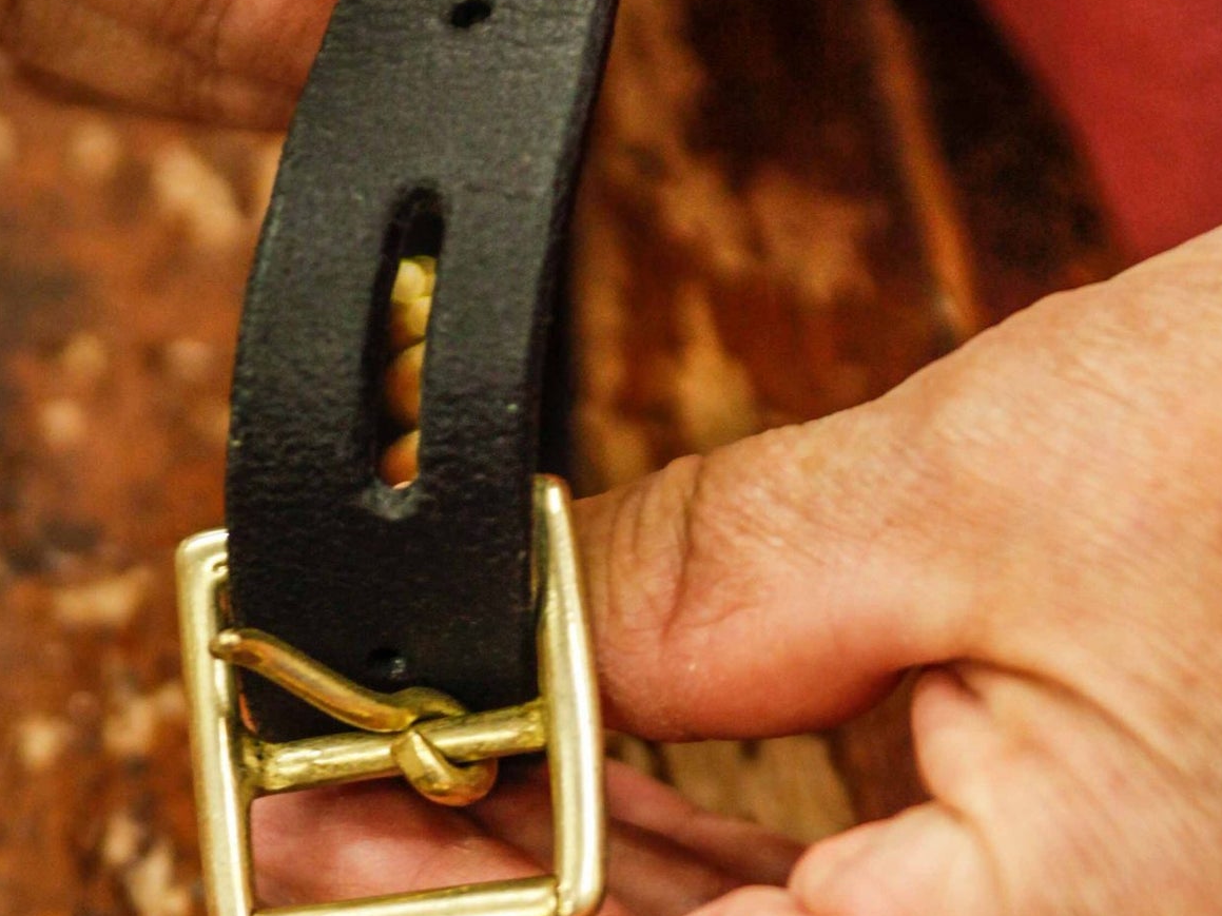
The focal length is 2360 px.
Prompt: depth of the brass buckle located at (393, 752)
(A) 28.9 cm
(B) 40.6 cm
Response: (A)

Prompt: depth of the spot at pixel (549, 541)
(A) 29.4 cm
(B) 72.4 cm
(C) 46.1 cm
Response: (A)

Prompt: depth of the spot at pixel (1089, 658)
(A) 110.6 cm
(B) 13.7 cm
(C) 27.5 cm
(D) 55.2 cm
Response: (C)

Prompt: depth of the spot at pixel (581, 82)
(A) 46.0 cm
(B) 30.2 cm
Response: (B)

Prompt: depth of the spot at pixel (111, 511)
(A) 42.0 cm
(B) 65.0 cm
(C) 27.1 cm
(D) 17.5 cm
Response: (A)

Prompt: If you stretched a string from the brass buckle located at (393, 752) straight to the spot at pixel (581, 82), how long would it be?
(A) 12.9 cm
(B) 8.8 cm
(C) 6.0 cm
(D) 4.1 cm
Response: (B)

